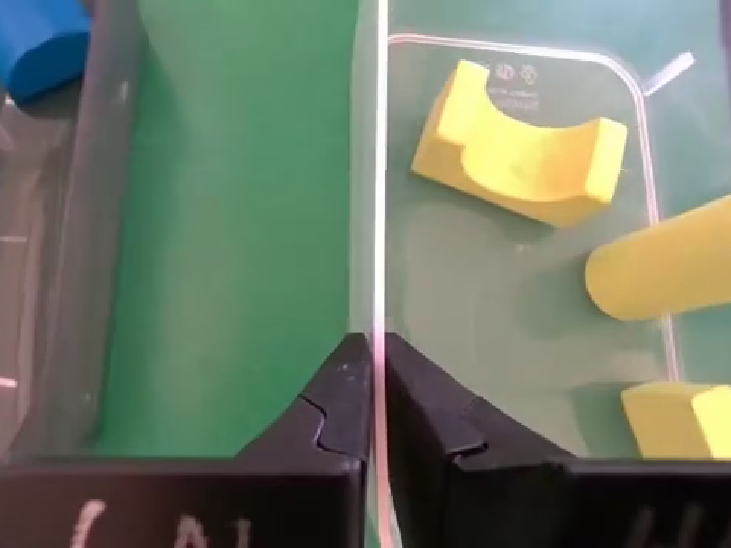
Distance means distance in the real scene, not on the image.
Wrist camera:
how far away is the spot at (689, 239) from the spot at (31, 143) ~20.7 cm
how far away is the spot at (323, 341) from the spot at (3, 218) ~11.3 cm
how far away is the spot at (130, 436) from the spot at (113, 218) ~7.1 cm
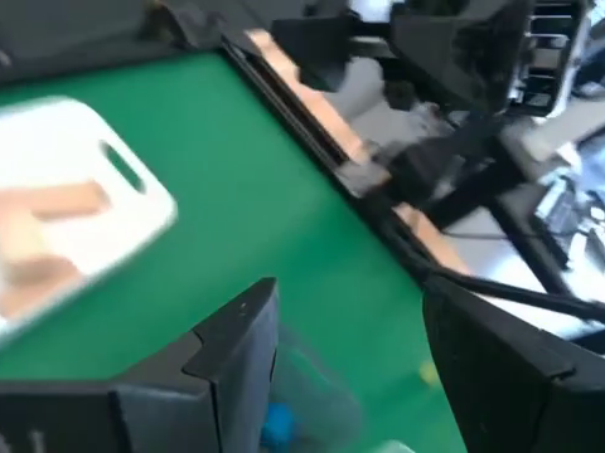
how far away is the spot at (571, 303) from the spot at (286, 273) ~40.7 cm
how far away is the spot at (444, 57) from the spot at (391, 248) ~47.7 cm
how far away is the spot at (206, 292) from the spot at (17, 268) ~17.2 cm
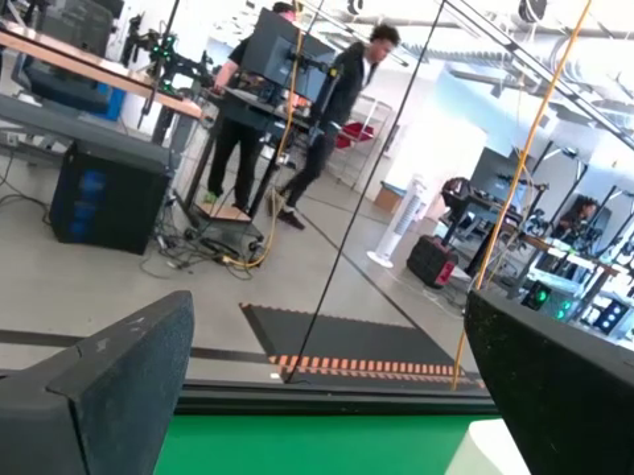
how far away is the spot at (511, 283) from the spot at (106, 370) ~469.4 cm
how far away is the spot at (264, 124) from the spot at (571, 195) ~358.9 cm
how far away is the spot at (469, 221) from the spot at (511, 107) ~142.7 cm
